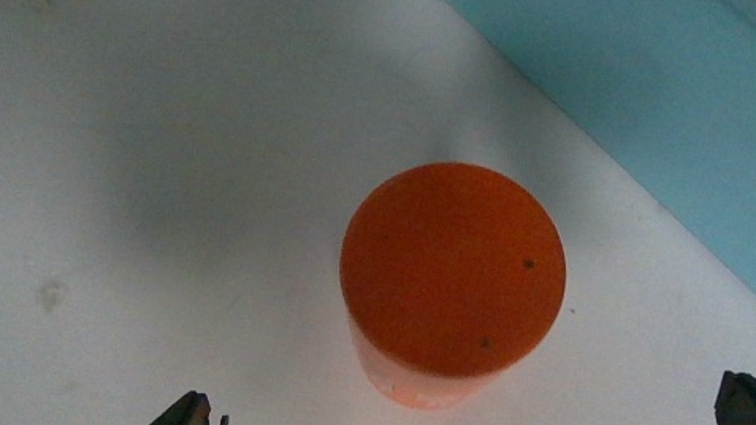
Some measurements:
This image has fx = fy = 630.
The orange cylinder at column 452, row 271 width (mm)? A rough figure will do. 46 mm.
